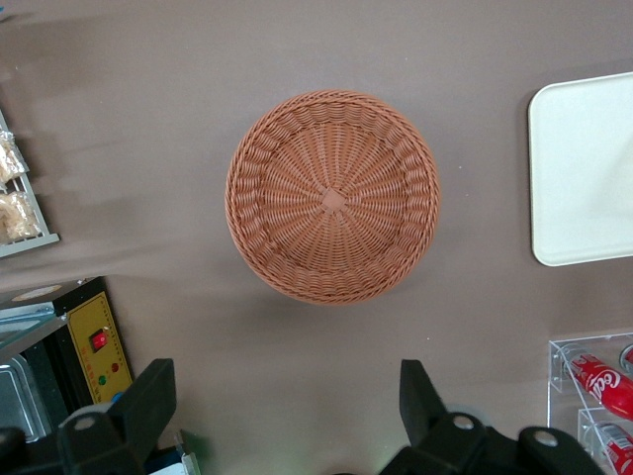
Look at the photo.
Prompt: How far off is pixel [527, 305] from whoever took this picture in metres? Number only.
Response: 0.607

Prompt: Which lies at the greater depth: pixel [236, 178] or pixel [327, 442]?
Response: pixel [327, 442]

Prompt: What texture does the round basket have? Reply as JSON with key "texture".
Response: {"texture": "woven"}

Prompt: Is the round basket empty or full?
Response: The round basket is empty.

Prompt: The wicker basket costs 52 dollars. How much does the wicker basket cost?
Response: The wicker basket costs 52 dollars.

Prompt: How distant is the basket at [332, 196] from the tray at [585, 168] in metres? Number only.
Response: 0.372

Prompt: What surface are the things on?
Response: A plain grey-brown surface

